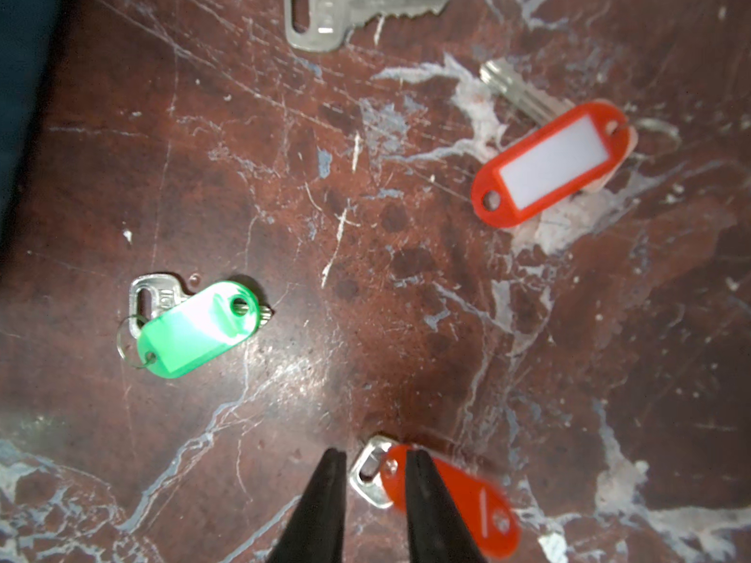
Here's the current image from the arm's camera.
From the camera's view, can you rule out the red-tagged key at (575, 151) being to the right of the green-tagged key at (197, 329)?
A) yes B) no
B)
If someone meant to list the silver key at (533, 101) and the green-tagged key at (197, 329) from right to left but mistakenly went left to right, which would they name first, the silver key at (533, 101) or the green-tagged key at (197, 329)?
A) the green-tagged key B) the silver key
A)
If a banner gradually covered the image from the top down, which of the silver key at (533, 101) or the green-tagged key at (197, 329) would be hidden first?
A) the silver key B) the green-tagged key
A)
